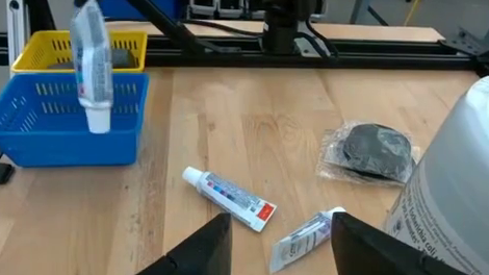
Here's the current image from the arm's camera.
Would the hand remain short of the small white tube at (x=92, y=63) following a 0.3 meters forward move along its axis? Answer yes or no.
Answer: No.
The small white tube at (x=92, y=63) - right of the hand or not? Answer yes or no.
Answer: No.
tell me up or down in the wrist image to point at the small white tube at (x=92, y=63)
Answer: Up.
